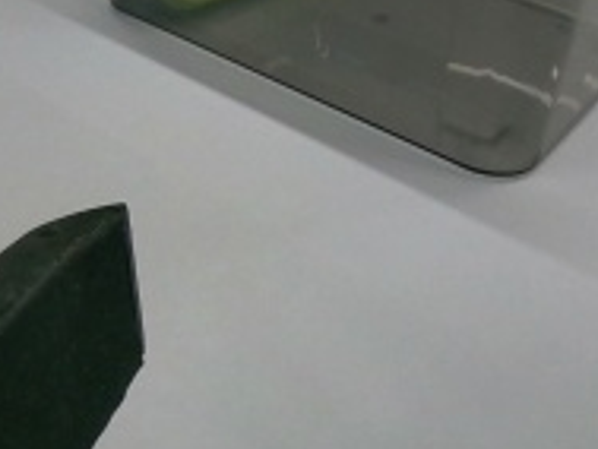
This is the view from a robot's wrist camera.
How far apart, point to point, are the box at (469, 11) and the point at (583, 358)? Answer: approximately 11.0 cm
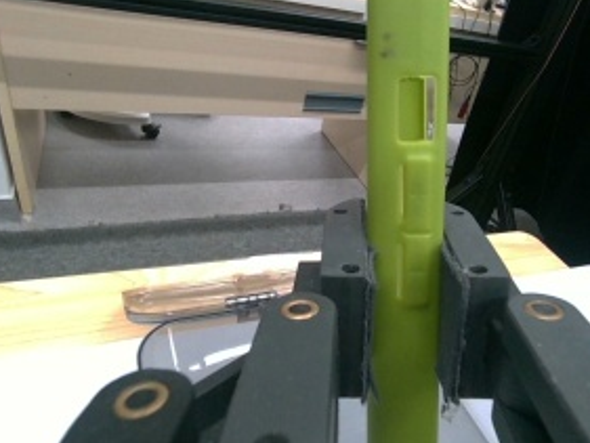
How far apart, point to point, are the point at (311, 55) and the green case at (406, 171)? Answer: approximately 135.8 cm
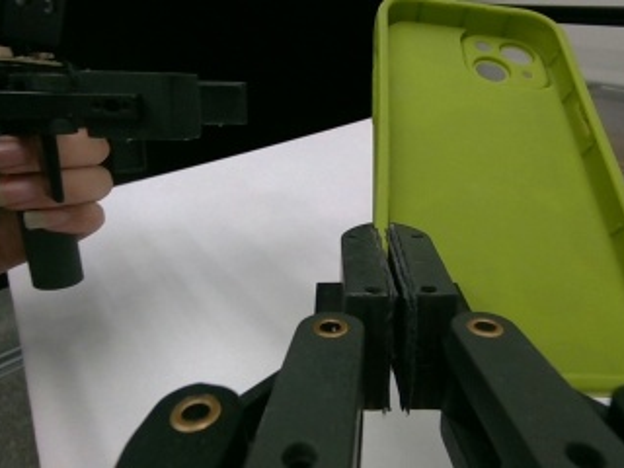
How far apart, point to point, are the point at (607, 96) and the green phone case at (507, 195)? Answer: approximately 27.0 cm
